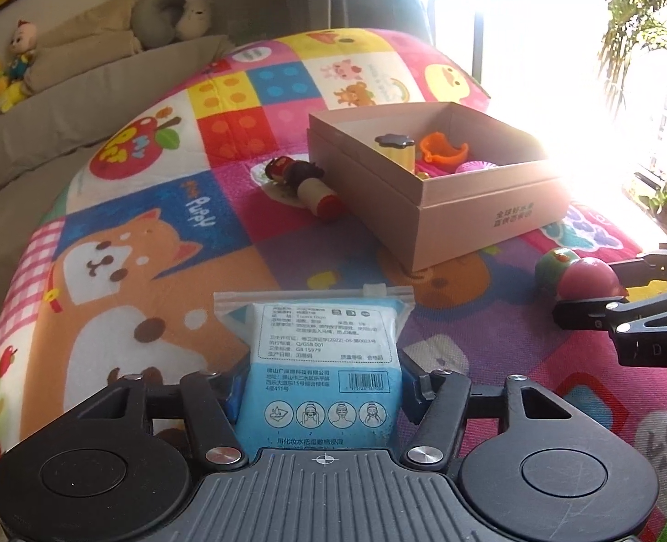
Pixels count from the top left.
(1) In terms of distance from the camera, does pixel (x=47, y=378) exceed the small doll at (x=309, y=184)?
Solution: no
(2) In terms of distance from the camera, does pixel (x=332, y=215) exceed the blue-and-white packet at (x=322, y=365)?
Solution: yes
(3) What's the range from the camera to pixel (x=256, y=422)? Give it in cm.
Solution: roughly 10.0 cm
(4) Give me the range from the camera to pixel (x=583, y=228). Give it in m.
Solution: roughly 0.278 m
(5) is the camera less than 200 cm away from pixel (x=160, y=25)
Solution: yes
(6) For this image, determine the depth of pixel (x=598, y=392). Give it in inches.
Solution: roughly 5.7 in
